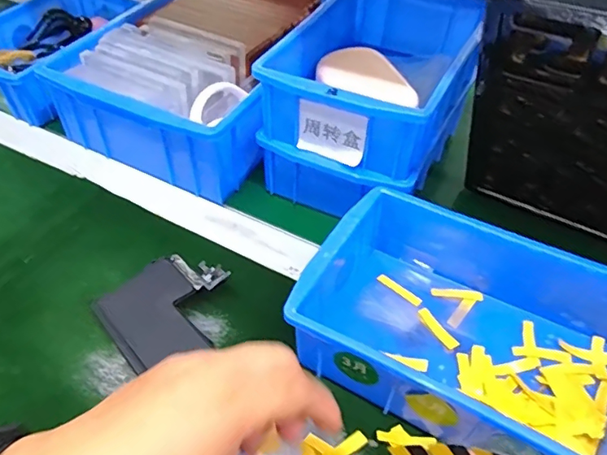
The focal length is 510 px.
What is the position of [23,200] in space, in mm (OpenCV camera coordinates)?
(-256, -25, 445)

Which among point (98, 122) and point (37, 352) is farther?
point (98, 122)

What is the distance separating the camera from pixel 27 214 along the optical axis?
432mm

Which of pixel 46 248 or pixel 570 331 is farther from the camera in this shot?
pixel 46 248

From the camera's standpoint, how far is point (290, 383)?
21.5 centimetres

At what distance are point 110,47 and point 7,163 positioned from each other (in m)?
0.153

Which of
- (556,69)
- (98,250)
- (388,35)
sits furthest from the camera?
(388,35)

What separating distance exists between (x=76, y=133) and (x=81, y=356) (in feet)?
0.856

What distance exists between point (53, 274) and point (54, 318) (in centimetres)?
4.5

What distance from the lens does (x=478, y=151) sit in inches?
17.02

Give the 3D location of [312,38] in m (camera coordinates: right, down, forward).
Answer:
(0.005, -0.156, 0.445)

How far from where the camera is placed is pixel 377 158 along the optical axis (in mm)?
380

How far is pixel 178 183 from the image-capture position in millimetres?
465

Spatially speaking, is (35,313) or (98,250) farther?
(98,250)

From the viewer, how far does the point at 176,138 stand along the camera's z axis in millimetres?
423

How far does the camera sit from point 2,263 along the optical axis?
0.393 m

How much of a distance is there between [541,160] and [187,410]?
319 millimetres

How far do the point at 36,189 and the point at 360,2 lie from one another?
13.75 inches

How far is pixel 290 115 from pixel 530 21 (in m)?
0.172

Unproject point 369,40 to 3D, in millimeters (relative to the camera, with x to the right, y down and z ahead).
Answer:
(62, -181, 527)

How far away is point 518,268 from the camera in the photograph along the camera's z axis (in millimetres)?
386

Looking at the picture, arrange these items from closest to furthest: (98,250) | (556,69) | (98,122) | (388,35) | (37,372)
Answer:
(556,69) < (37,372) < (98,250) < (98,122) < (388,35)

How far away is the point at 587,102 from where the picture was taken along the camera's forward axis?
0.309 m
